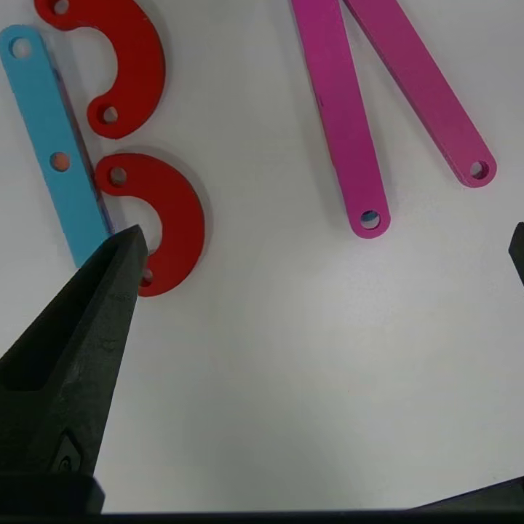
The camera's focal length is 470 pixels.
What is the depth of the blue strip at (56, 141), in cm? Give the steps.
Physical span ~ 2.2 cm
Edge pixels: (34, 150), (78, 134)
Apparent span = sqrt((78 - 34)**2 + (150 - 134)**2) = 47 px
Depth = focal length * physical span / apparent span = 470 * 2.2 / 47 = 22.0 cm
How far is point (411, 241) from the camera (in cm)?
24.1
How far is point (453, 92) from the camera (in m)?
0.23
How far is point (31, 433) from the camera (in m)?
0.07
